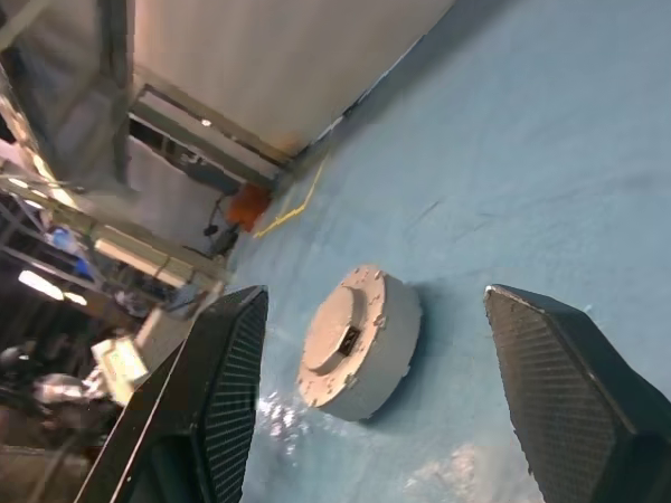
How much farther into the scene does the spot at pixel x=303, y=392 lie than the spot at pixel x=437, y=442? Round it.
3 in
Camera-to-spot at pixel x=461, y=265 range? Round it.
10 in
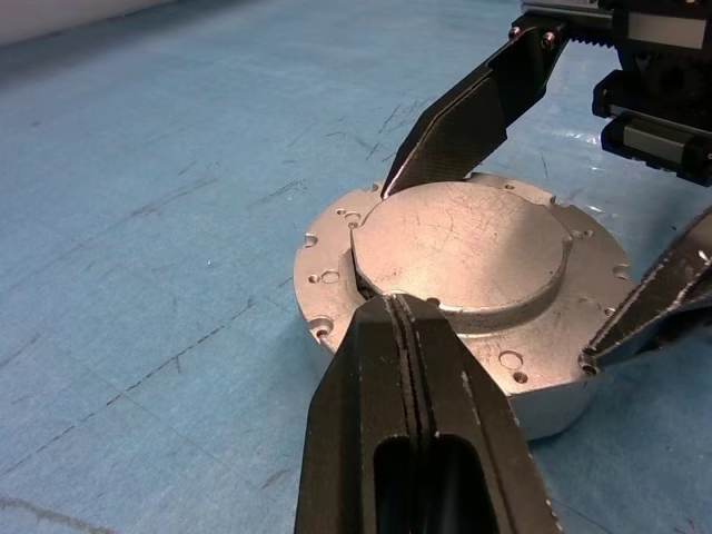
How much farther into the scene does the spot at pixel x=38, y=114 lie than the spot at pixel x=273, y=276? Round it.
4 in
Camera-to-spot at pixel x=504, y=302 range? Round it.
4 in
